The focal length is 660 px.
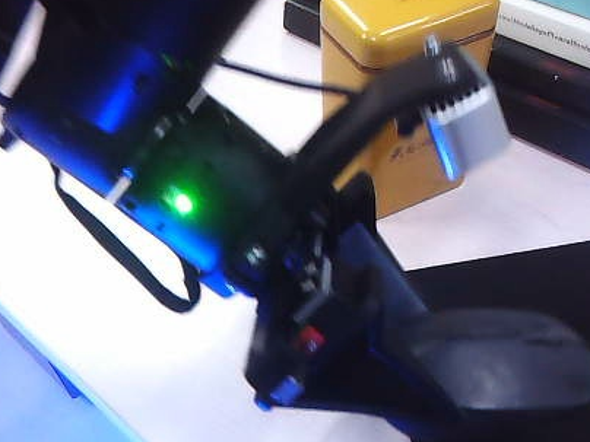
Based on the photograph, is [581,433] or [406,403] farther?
[581,433]

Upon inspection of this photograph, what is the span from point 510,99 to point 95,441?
3.159 feet

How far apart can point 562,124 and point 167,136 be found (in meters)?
0.32

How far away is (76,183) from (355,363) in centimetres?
29.6

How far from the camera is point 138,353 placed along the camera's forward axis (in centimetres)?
36.9

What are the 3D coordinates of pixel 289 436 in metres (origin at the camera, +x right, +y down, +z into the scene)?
(-0.003, 0.109, 0.331)

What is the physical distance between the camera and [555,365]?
0.905 ft

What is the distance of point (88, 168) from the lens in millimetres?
227

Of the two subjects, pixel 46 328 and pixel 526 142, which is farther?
pixel 526 142

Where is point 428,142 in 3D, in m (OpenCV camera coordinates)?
(0.080, -0.047, 0.401)

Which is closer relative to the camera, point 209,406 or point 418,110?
point 418,110

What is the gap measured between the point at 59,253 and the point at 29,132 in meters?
0.21

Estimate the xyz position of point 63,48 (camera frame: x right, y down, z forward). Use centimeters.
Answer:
(-7.2, -5.4, 21.1)

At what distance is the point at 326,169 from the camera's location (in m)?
0.23

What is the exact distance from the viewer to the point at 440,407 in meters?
0.26

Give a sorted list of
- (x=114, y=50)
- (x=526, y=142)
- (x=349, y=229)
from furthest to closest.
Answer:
(x=526, y=142) → (x=349, y=229) → (x=114, y=50)

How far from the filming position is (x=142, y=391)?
0.35 meters

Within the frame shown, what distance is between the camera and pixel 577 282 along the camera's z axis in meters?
0.39

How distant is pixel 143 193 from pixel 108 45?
2.00 inches

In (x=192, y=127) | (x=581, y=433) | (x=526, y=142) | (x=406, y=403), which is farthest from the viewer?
(x=526, y=142)

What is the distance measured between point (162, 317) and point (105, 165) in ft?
0.58

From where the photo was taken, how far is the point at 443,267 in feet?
1.31

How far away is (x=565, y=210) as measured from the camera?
1.406 feet
